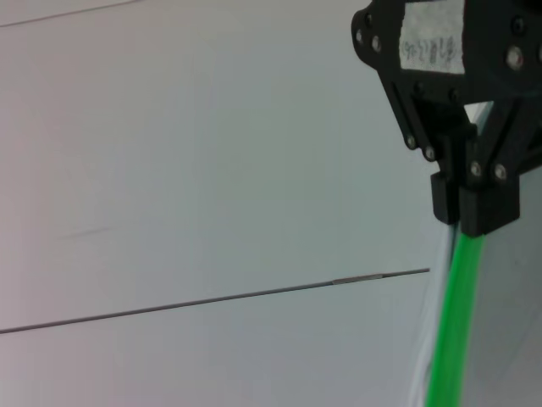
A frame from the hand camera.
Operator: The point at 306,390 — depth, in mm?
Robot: About 457mm.
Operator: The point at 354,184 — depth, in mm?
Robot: About 500mm.
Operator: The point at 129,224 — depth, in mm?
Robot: About 521mm.
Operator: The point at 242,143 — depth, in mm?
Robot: About 527mm.
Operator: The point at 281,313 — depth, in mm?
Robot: About 477mm.
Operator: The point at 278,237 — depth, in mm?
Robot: About 495mm.
